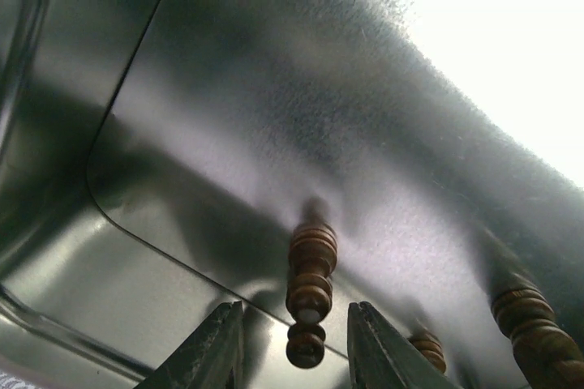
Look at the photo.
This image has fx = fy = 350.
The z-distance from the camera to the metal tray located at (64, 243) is 9.9 centimetres.
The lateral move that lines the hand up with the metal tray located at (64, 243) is 6.6 centimetres to the left.
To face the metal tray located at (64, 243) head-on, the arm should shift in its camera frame up.
